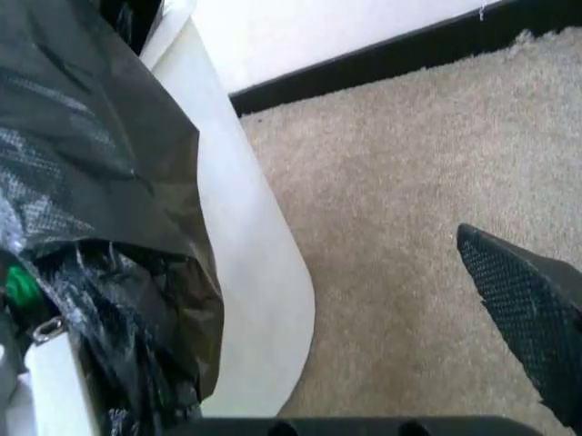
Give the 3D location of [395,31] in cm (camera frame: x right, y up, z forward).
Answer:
(17.8, 23.0, 47.9)

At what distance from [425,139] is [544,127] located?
0.417 feet

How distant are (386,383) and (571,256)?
17.9cm

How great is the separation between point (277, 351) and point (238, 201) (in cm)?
12.0

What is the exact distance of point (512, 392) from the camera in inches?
8.64

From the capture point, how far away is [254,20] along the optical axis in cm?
58.2

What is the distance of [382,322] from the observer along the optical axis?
305 millimetres

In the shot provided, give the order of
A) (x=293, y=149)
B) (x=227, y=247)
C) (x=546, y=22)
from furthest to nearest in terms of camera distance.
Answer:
(x=293, y=149)
(x=546, y=22)
(x=227, y=247)

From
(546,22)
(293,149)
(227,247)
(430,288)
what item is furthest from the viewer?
(293,149)

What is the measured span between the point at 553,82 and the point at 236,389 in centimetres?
44.1

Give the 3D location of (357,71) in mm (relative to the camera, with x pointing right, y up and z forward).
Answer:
(132, 204, 542)

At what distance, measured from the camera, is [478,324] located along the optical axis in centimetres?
25.4

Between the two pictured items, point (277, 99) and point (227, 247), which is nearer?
point (227, 247)

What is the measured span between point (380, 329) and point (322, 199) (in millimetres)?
190

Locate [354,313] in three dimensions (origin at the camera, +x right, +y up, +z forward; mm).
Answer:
(75, -80, 328)

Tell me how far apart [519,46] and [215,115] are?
43.2 cm

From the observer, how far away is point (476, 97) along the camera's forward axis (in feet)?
1.302

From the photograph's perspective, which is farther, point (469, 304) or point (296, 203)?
point (296, 203)

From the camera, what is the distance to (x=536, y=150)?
12.47 inches

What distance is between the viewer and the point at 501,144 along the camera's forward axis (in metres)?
0.343

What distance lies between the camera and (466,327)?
258 millimetres

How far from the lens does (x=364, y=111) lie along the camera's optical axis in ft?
1.675

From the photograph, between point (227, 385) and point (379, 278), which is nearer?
point (227, 385)
